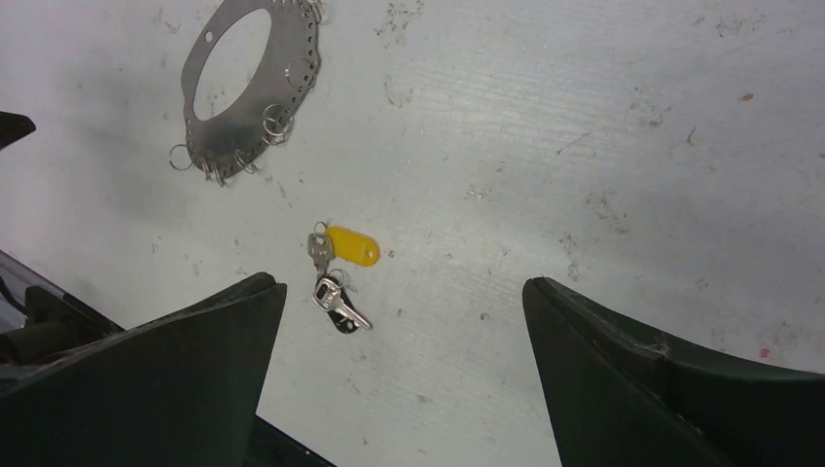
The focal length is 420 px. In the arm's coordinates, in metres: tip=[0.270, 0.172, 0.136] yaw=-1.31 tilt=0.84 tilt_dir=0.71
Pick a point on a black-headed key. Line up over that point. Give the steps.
Black-headed key: at (340, 319)
Going straight down, the gripper lands at: (496, 235)
Offset right in the image ≈ -0.119 m
Offset up in the image ≈ -0.073 m
Image right, in the arm's axes = (cos(yaw), sin(yaw)) = (cos(-1.31), sin(-1.31)) = (0.258, -0.966)
Image up, in the arm's axes = (-sin(yaw), cos(yaw)) = (0.966, 0.258)
Move = offset right × image right + offset up × image up = -0.119 × (0.258, -0.966) + (-0.073) × (0.966, 0.258) = (-0.101, 0.096) m
Goal = tip + move = (0.270, 0.172) + (-0.101, 0.096) = (0.169, 0.268) m
Distance to move = √((-0.101)² + 0.096²) = 0.139 m
Lined up before moving (within 0.02 m)? 0.139 ≥ 0.02, so no
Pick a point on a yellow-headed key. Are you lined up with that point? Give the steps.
Yellow-headed key: at (352, 245)
Going straight down, the gripper lands at: (496, 235)
Offset right in the image ≈ -0.107 m
Offset up in the image ≈ -0.014 m
Image right, in the arm's axes = (cos(yaw), sin(yaw)) = (cos(-1.31), sin(-1.31)) = (0.258, -0.966)
Image up, in the arm's axes = (-sin(yaw), cos(yaw)) = (0.966, 0.258)
Move = offset right × image right + offset up × image up = -0.107 × (0.258, -0.966) + (-0.014) × (0.966, 0.258) = (-0.041, 0.100) m
Goal = tip + move = (0.270, 0.172) + (-0.041, 0.100) = (0.229, 0.272) m
Distance to move = √((-0.041)² + 0.100²) = 0.108 m
Lined up (within 0.02 m)? 0.108 ≥ 0.02, so no
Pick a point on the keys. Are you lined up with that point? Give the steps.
Keys: at (330, 291)
Going straight down, the gripper lands at: (496, 235)
Offset right in the image ≈ -0.126 m
Offset up in the image ≈ -0.051 m
Image right, in the arm's axes = (cos(yaw), sin(yaw)) = (cos(-1.31), sin(-1.31)) = (0.258, -0.966)
Image up, in the arm's axes = (-sin(yaw), cos(yaw)) = (0.966, 0.258)
Move = offset right × image right + offset up × image up = -0.126 × (0.258, -0.966) + (-0.051) × (0.966, 0.258) = (-0.082, 0.109) m
Goal = tip + move = (0.270, 0.172) + (-0.082, 0.109) = (0.188, 0.281) m
Distance to move = √((-0.082)² + 0.109²) = 0.136 m
Lined up (within 0.02 m)? 0.136 ≥ 0.02, so no
